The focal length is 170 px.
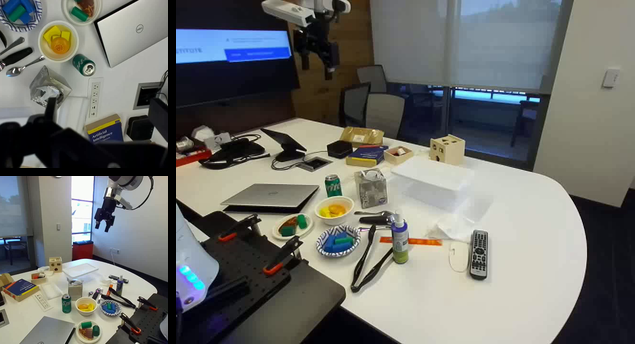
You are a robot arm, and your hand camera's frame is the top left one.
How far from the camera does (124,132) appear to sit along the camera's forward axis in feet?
3.382

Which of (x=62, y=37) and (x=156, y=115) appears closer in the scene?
(x=156, y=115)

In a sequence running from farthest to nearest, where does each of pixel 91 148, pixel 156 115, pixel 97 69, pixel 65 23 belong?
pixel 97 69 > pixel 65 23 > pixel 156 115 > pixel 91 148

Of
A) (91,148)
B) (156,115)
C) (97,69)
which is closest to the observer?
(91,148)

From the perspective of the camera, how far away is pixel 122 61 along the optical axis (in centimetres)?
78.7

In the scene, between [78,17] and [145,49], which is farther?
[145,49]

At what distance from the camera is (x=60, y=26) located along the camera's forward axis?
0.622 metres

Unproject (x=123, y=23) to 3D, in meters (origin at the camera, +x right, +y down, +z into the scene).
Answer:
(0.160, -0.247, 0.712)

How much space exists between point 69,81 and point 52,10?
30.1cm

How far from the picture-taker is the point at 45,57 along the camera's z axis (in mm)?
630

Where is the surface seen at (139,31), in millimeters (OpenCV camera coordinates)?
(234, -223, 753)

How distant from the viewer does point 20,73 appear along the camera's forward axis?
0.677 metres

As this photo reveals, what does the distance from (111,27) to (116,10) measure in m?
0.065

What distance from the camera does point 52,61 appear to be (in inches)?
25.27

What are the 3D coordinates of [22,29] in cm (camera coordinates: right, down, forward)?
(-21.6, -19.1, 59.1)

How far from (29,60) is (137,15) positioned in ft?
1.554

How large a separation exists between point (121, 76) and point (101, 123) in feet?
0.863

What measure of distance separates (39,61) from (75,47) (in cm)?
15.8

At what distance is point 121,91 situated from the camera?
2.944 ft

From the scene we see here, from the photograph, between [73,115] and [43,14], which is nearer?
[43,14]

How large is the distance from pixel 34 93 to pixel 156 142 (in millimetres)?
905

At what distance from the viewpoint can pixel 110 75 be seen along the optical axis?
32.86 inches

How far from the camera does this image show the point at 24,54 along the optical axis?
63.7cm
